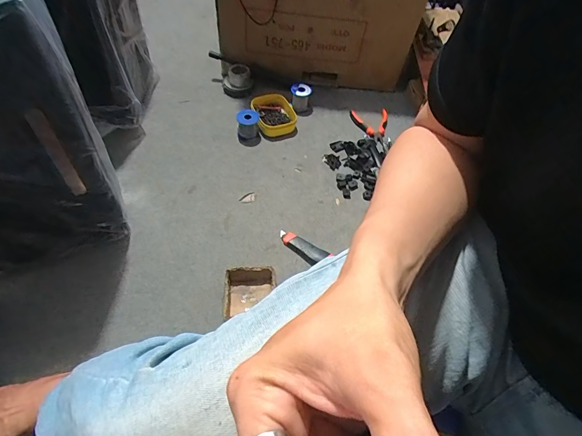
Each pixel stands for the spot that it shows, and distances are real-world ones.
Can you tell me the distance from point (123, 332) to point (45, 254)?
23.8 centimetres

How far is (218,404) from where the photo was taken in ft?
0.717

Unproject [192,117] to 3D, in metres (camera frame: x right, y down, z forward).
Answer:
(-0.290, -0.295, 1.054)

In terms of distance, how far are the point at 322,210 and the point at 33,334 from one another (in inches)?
26.36

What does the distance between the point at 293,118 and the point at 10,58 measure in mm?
773

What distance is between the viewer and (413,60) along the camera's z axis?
1.175 meters

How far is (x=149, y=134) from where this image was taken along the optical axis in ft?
3.313

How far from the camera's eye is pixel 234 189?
0.932 meters

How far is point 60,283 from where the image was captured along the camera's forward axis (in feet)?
2.471

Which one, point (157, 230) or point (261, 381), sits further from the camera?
point (157, 230)

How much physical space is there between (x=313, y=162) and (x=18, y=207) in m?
0.681

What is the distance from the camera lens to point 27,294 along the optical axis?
2.416ft

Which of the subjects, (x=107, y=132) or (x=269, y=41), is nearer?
(x=107, y=132)

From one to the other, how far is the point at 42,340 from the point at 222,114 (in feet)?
2.408

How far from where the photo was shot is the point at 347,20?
1.031m

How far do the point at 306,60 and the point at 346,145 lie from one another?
327 millimetres

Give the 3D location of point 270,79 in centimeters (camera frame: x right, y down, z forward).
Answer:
(-6.8, -46.0, 118.5)

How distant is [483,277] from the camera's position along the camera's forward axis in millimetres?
325

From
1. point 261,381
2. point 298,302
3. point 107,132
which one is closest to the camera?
point 261,381

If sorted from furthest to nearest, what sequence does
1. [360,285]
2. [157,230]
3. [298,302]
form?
[157,230], [298,302], [360,285]

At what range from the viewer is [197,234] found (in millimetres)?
848

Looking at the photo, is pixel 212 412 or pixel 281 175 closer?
pixel 212 412

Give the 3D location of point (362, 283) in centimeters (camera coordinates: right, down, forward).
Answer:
(3.7, 3.4, 18.3)
